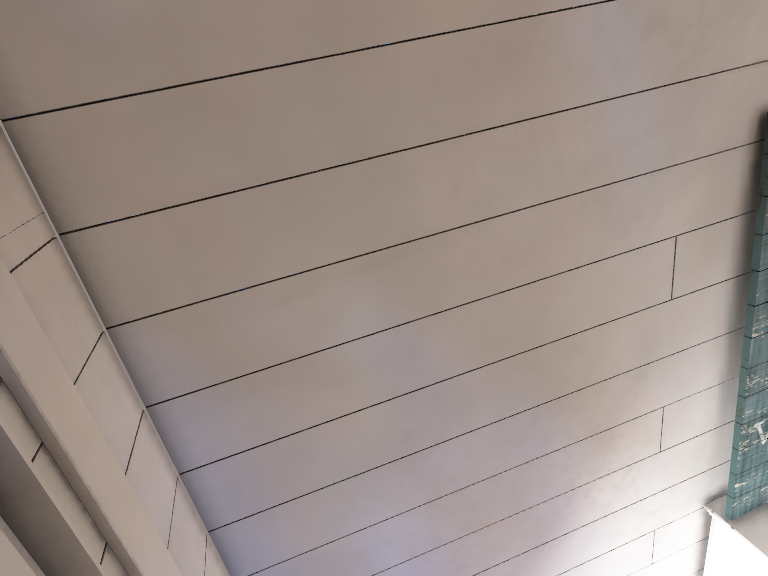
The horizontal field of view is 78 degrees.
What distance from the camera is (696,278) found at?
1.055 metres

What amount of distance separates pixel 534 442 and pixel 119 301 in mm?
903

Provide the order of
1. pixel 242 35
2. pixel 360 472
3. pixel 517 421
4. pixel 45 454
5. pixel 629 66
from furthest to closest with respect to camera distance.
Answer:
pixel 517 421 > pixel 360 472 > pixel 629 66 > pixel 242 35 > pixel 45 454

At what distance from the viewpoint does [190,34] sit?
2.027 ft

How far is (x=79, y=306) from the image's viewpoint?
2.159 ft

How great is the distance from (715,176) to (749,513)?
39.80 inches

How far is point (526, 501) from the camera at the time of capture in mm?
1157

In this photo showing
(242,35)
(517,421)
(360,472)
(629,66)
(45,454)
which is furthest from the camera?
(517,421)

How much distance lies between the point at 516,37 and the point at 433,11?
14.6 cm

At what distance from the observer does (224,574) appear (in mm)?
938

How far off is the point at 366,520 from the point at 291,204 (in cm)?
70.4

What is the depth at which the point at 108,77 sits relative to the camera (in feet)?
1.996

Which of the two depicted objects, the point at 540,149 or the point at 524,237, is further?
the point at 524,237

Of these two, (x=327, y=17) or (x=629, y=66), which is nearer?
(x=327, y=17)

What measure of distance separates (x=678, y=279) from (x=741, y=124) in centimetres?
32.9

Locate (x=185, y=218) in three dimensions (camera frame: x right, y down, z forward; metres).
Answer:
(-0.293, -0.103, 0.696)

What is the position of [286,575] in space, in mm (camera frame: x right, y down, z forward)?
(-209, 616, 1010)

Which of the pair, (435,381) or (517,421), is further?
(517,421)

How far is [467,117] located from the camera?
76.8cm

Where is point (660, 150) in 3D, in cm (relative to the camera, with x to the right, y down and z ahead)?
(52.9, -26.3, 90.3)

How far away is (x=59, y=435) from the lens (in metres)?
0.484

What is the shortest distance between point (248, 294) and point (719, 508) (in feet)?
4.848

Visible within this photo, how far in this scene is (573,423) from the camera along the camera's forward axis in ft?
3.629
